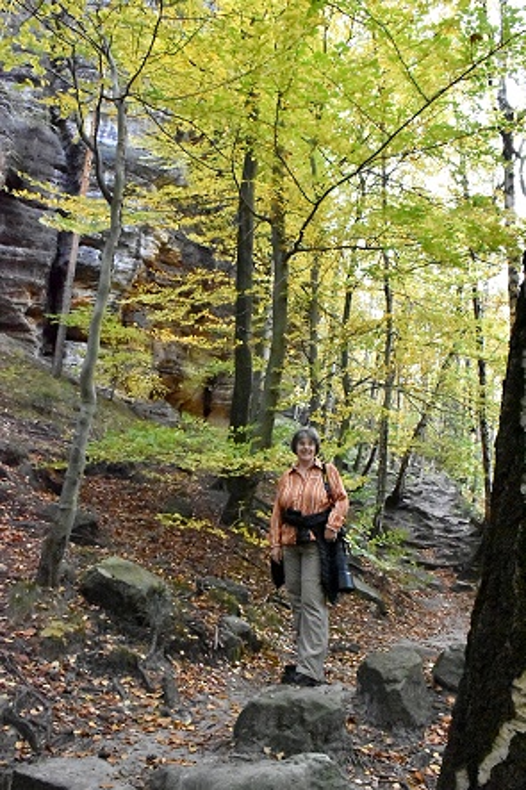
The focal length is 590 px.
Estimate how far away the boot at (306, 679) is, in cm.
379.0
